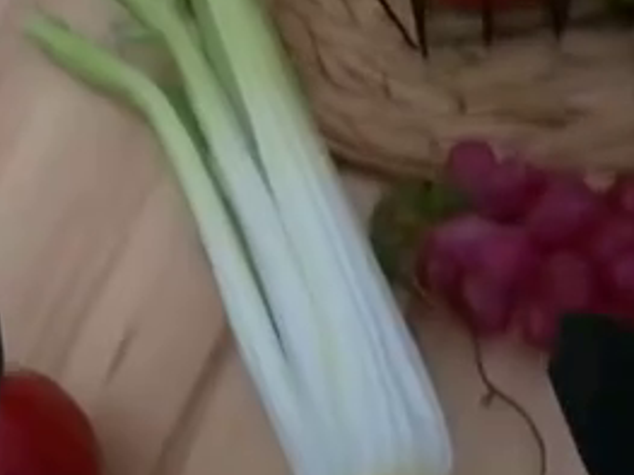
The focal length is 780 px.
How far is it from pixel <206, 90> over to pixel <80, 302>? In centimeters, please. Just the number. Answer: 10.6
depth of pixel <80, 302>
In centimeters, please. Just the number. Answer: 32.9
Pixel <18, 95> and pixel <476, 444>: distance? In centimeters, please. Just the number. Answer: 26.9
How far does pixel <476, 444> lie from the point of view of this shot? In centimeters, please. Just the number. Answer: 27.9
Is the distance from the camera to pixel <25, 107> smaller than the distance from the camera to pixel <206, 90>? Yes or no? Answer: No
